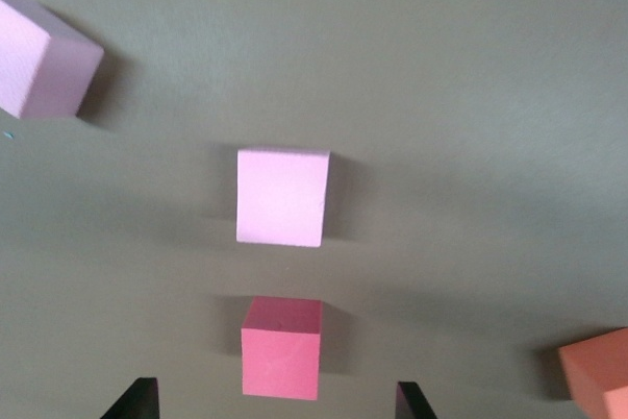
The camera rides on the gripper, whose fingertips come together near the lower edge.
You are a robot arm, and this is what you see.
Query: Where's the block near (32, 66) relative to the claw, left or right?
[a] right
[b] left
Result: b
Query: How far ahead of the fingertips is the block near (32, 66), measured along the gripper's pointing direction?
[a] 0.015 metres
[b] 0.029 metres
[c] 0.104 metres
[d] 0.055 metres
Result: c
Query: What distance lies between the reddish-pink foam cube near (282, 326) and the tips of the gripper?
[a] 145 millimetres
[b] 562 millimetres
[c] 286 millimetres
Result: a
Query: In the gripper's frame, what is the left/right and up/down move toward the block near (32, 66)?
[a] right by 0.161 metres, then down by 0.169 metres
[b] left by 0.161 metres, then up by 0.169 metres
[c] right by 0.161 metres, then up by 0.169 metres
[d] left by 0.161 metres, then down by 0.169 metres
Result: b
